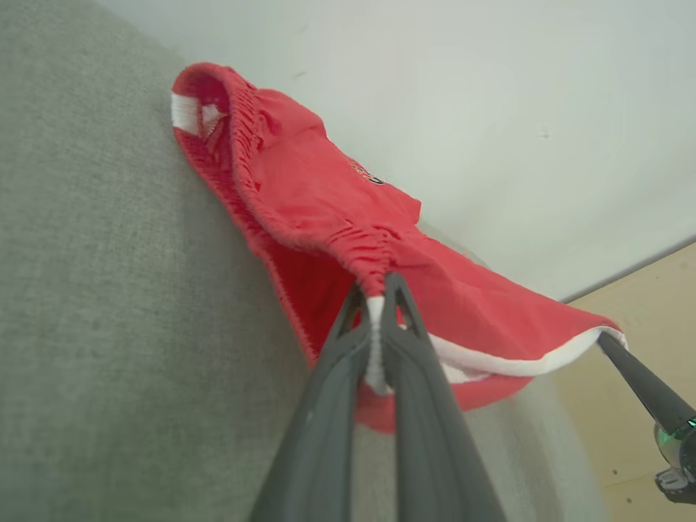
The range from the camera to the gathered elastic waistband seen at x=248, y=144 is 0.181 meters.
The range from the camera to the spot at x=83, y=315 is 0.113 meters.
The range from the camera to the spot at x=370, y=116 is 0.504 meters.
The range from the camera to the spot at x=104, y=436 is 0.100 meters.
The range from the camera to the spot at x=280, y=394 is 0.152 meters.
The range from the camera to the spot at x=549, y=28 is 0.453 meters.
